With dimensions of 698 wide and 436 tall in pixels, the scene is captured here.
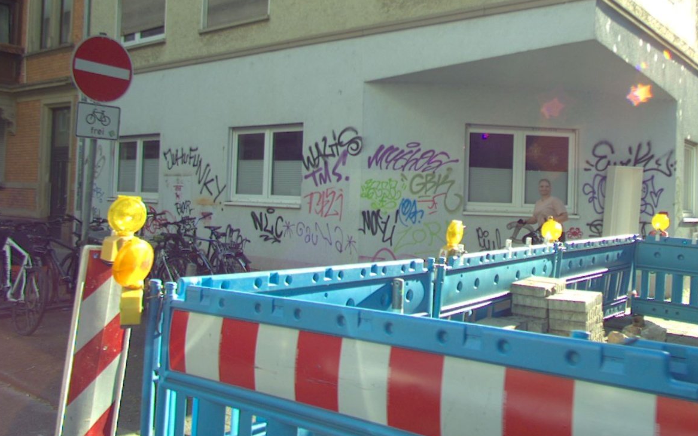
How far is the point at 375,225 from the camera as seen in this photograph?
8.95 meters

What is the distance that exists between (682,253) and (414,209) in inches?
142

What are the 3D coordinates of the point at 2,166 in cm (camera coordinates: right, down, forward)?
(-929, -136, 1626)

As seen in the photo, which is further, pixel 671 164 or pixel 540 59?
pixel 671 164

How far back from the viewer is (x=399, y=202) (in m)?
8.97

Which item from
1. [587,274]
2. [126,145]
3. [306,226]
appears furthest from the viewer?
[126,145]

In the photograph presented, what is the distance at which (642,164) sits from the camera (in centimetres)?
927

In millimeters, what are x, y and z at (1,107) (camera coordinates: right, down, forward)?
(-9058, -2798, 15702)

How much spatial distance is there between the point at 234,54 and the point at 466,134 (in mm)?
4455

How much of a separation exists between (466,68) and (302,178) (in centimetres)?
315

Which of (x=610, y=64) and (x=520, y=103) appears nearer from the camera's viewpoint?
(x=610, y=64)

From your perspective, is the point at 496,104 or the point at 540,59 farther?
the point at 496,104

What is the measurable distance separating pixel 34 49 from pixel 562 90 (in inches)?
527

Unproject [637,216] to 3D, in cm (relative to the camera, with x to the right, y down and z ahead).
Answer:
(444, -2, 908)

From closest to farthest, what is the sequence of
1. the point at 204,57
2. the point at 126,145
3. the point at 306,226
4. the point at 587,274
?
the point at 587,274 < the point at 306,226 < the point at 204,57 < the point at 126,145

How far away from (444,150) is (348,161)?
146 centimetres

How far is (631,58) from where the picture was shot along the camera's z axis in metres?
7.60

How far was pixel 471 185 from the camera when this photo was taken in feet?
30.3

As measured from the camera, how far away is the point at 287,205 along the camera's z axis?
9906mm

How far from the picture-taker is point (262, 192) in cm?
1048

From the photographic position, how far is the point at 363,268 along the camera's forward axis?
8964 millimetres

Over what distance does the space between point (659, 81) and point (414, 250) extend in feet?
14.1

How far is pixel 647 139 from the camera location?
9.25m
